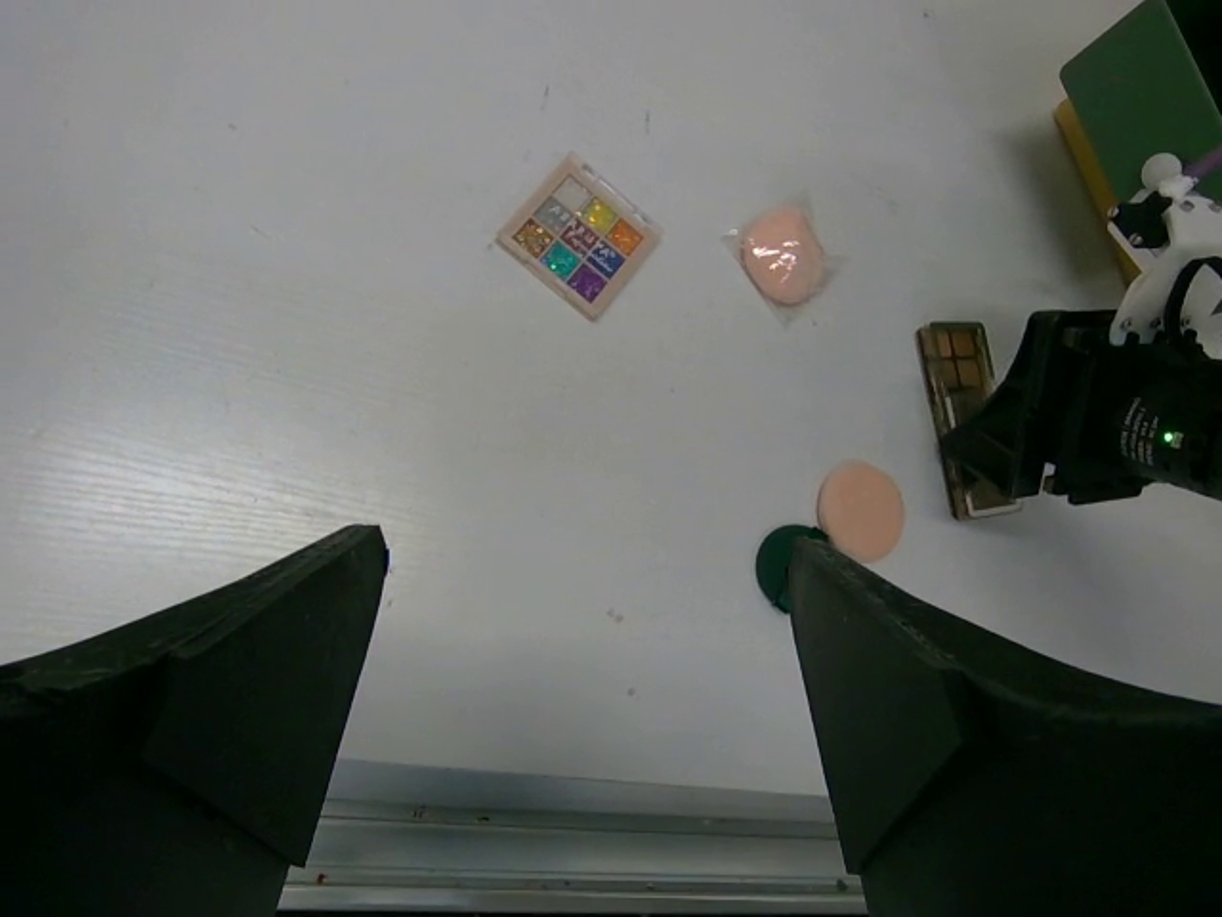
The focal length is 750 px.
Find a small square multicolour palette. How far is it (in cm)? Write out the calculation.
Pixel: (579, 237)
Edge pixels: (533, 195), (629, 279)
Apparent span = √((629 − 533)² + (279 − 195)²) = 128 px
True span ≈ 7.2 cm
Depth = focal length × true span / apparent span = 750 × 7.2 / 128 = 42.2 cm
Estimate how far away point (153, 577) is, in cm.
33.2
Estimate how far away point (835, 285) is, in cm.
48.1
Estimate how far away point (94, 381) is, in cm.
33.8
